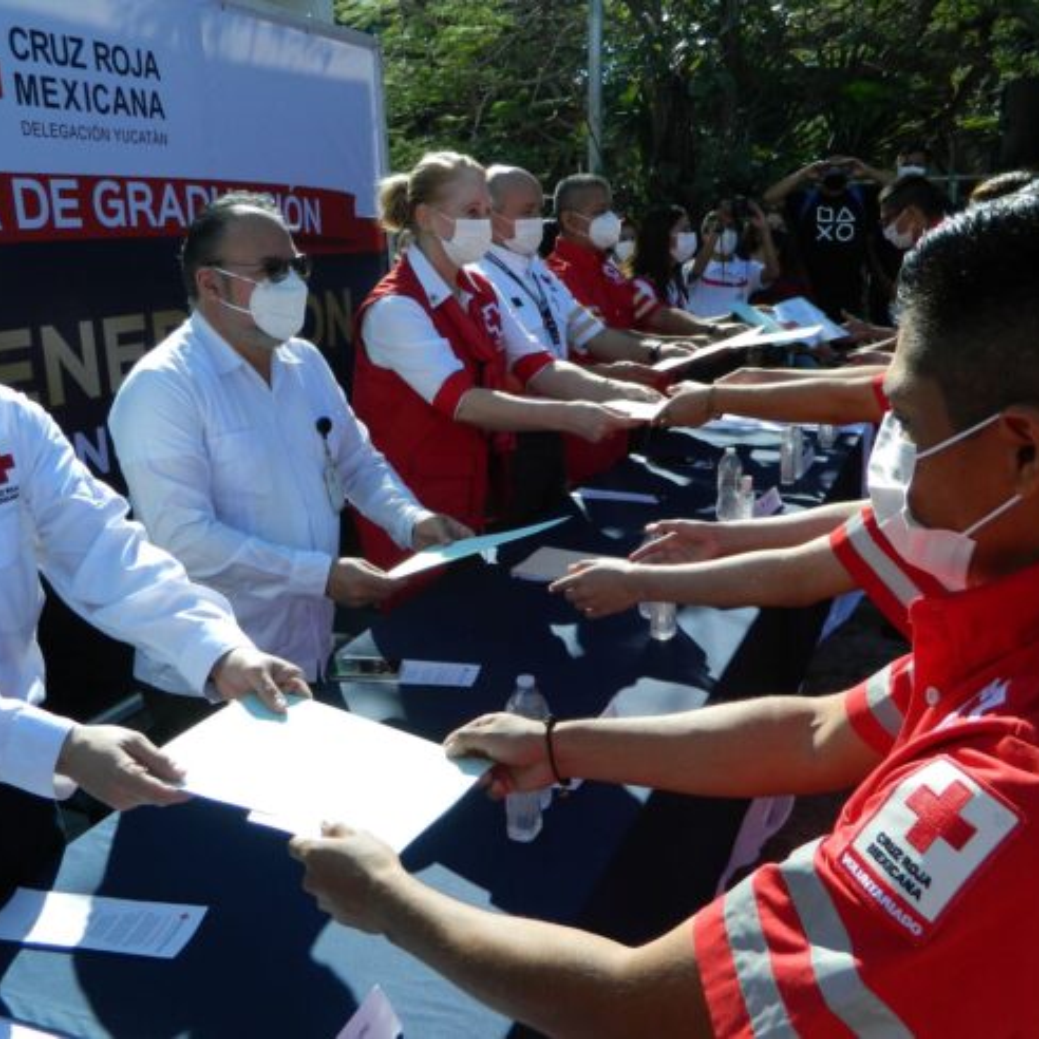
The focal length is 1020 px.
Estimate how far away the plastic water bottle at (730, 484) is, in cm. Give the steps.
Opposite edges: (726, 448), (734, 520)
Real span ≈ 22.3 cm
Span in pixels = √((734 - 726)² + (520 - 448)²) = 72 px
Depth = focal length × real span / span in pixels = 1020 × 22.3 / 72 = 315.9 cm
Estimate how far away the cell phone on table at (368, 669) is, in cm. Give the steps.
Opposite edges: (331, 669), (397, 669)
Real span ≈ 13.9 cm
Span in pixels = 397 - 331 = 66 px
Depth = focal length × real span / span in pixels = 1020 × 13.9 / 66 = 214.8 cm
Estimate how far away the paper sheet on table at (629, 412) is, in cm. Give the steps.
Opposite edges: (602, 404), (663, 407)
Real span ≈ 20.0 cm
Span in pixels = √((663 - 602)² + (407 - 404)²) = 61 px
Depth = focal length × real span / span in pixels = 1020 × 20.0 / 61 = 334.4 cm
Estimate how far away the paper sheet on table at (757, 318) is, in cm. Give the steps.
Opposite edges: (731, 309), (779, 326)
Real span ≈ 25.1 cm
Span in pixels = √((779 - 731)² + (326 - 309)²) = 51 px
Depth = focal length × real span / span in pixels = 1020 × 25.1 / 51 = 502.0 cm
